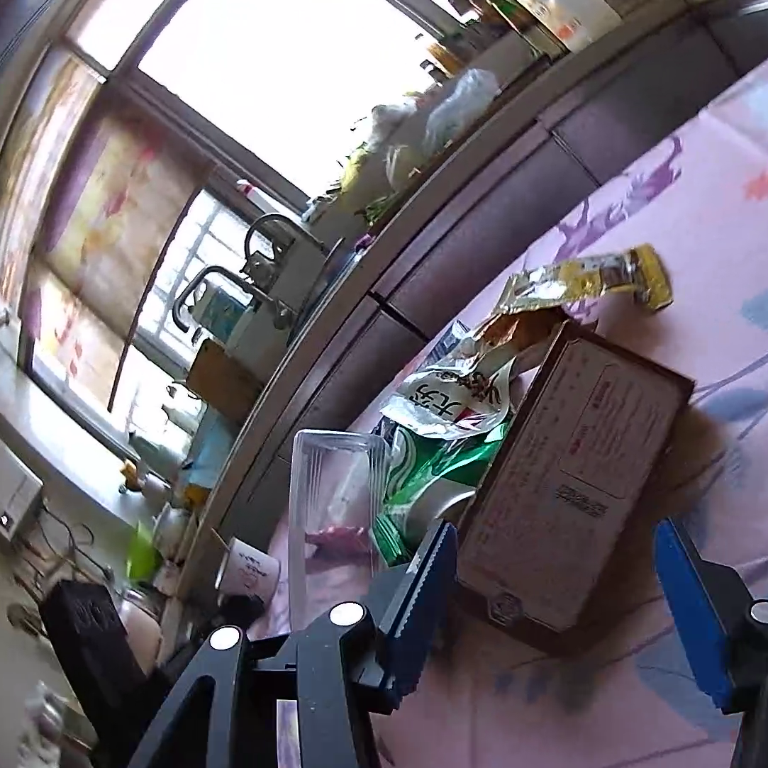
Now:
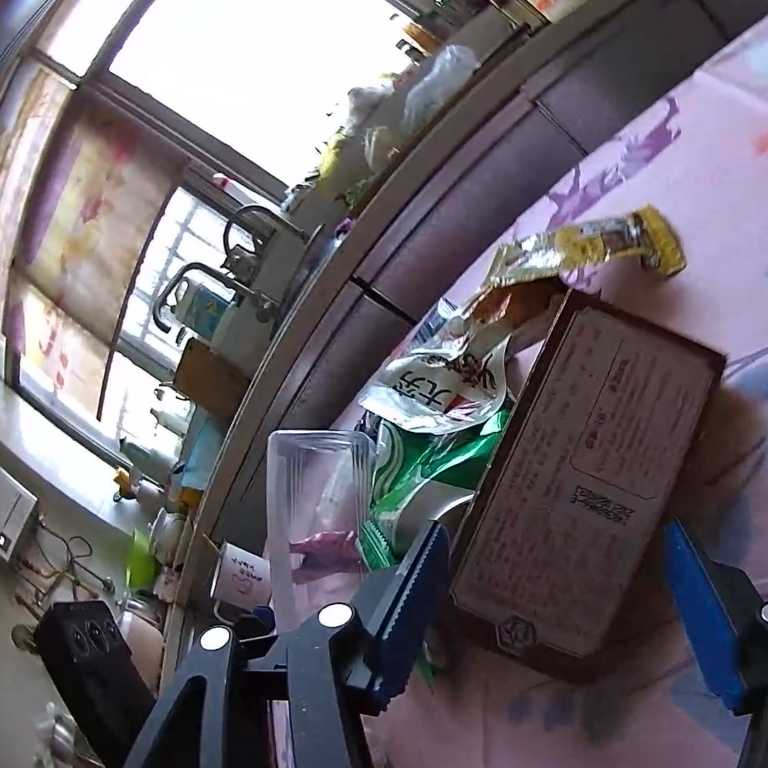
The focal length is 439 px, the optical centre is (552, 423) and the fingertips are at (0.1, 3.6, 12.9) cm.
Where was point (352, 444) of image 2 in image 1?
[369, 447]
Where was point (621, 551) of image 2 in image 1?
[596, 541]
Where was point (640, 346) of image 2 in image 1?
[620, 372]
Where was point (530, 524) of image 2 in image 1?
[521, 515]
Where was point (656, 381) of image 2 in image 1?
[632, 402]
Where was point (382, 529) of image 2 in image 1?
[394, 520]
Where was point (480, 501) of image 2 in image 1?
[480, 495]
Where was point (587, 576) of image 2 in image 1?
[567, 561]
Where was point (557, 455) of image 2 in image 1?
[546, 459]
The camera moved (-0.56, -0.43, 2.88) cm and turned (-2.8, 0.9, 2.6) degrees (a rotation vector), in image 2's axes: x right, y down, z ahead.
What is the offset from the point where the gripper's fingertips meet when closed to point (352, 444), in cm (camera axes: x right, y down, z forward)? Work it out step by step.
In image 1: (369, 447)
Lens distortion: too large to triangulate
Estimated depth ≈ 21.9 cm
Right of the camera ≈ -10.8 cm
Down from the camera ≈ 1.1 cm
Offset = (right, down, depth) - fingertips = (-10.8, 1.1, 21.9) - (0.1, 3.6, 12.9) = (-10.9, -2.5, 9.0) cm
Between the fingers? no
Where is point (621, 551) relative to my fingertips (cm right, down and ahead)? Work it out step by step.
In image 1: (596, 541)
Lens distortion: small
Corrected for the turn = (596, 541) rotated by (2.8, -0.9, -2.6) degrees = (593, 516)
Disparity in y = 516 - 551 = -35 px
Pixels from centre = 516 - 423 = 93 px
Depth = (focal length · move down - pixels from centre · move ahead) / disparity = (439 · (-0.43) - 93 · 2.88) / (-35) = (-188.77 - 267.84) / (-35) = -456.61 / (-35) = 13.0 cm
Right of the camera ≈ 2.2 cm
Down from the camera ≈ 4.0 cm
Offset = (right, down, depth) - fingertips = (2.2, 4.0, 13.0) - (0.1, 3.6, 12.9) = (2.1, 0.4, 0.1) cm
Between the fingers? maybe
